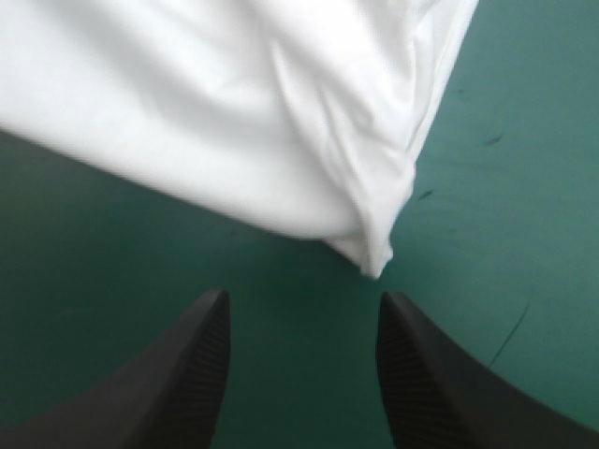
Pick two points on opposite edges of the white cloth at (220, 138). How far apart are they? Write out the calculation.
True size ≈ 15.8 cm
Edges: (30, 138), (424, 138)
Size in the image = 424 - 30 = 394 px
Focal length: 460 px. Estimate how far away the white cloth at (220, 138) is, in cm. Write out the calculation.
Distance from the camera = focal length * true size / size in the image = 460 * 15.8 / 394 = 18.4 cm
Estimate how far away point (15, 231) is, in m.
0.20
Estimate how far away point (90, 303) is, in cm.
19.6
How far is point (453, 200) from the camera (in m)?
0.19
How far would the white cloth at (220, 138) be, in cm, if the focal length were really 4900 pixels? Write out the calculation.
Distance from the camera = focal length * true size / size in the image = 4900 * 15.8 / 394 = 196.5 cm
